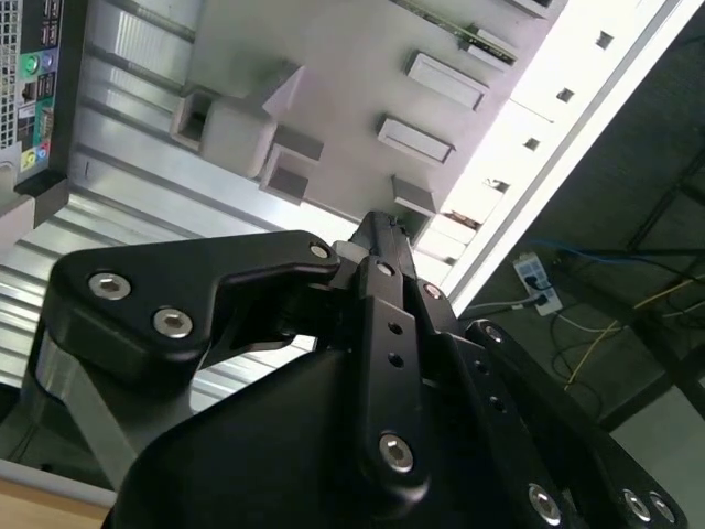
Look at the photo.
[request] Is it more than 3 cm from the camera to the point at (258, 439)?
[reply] yes
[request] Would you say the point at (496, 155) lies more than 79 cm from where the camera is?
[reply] no
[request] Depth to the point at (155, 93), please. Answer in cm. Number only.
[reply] 32.4
